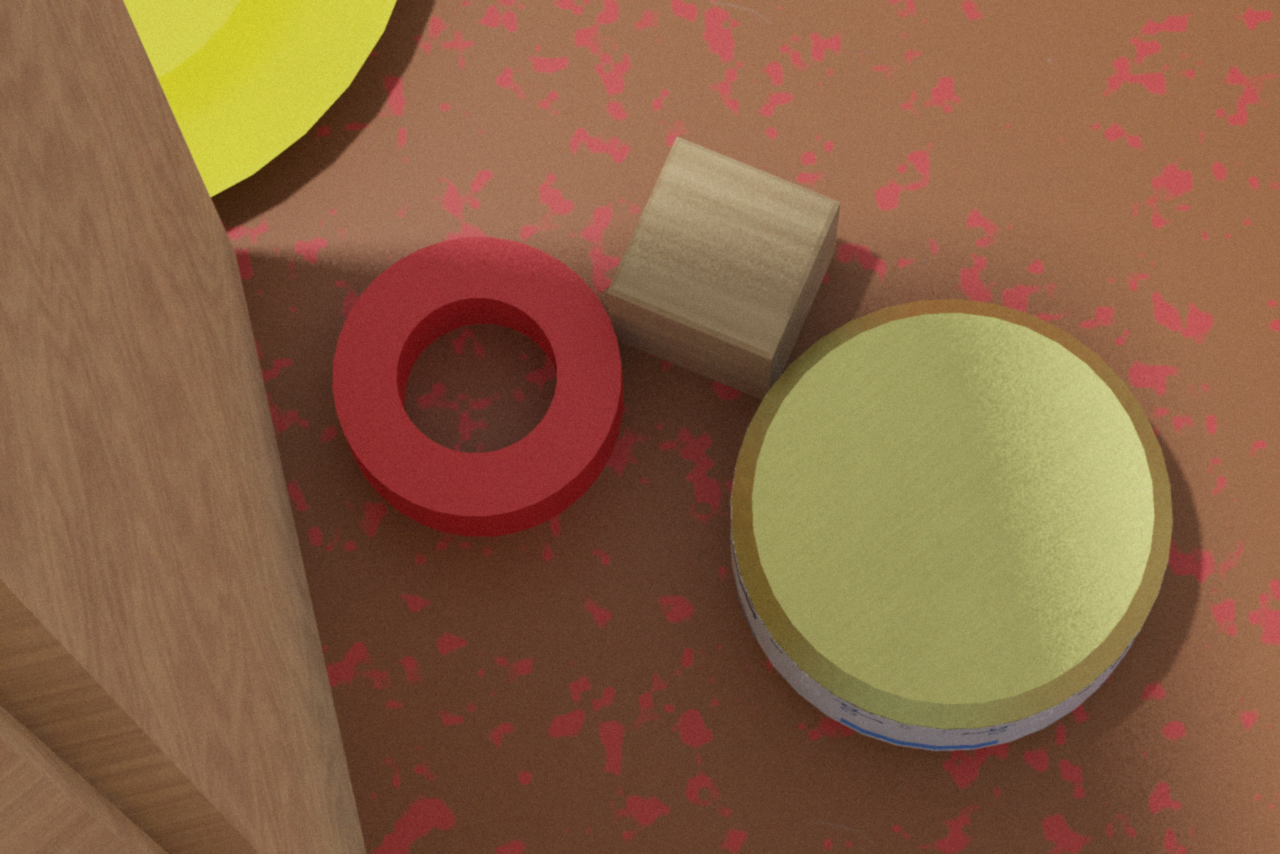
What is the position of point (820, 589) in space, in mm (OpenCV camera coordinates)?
(34, 31, 684)

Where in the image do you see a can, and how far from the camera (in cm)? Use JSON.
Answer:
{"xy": [948, 524], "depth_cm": 68.7}

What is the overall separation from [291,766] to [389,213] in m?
0.19

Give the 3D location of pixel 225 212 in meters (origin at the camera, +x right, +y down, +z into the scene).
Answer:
(-0.086, -0.044, 0.742)

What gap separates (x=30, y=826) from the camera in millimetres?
340

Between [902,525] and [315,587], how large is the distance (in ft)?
0.40

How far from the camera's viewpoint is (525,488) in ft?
2.32

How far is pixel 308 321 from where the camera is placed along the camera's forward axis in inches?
28.98

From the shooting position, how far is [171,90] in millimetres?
742

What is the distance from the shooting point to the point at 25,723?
370mm

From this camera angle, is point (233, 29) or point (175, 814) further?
point (233, 29)

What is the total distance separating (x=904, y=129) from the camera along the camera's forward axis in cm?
74.4

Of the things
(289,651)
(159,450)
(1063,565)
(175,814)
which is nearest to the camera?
(175,814)

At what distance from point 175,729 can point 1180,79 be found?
0.38 metres

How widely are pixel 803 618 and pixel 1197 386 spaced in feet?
0.34

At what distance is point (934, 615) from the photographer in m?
0.68

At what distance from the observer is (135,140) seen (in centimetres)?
55.8
